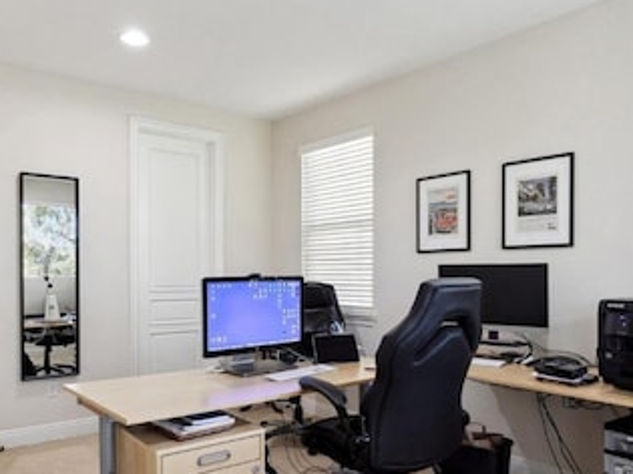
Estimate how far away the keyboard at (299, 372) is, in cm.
268.7
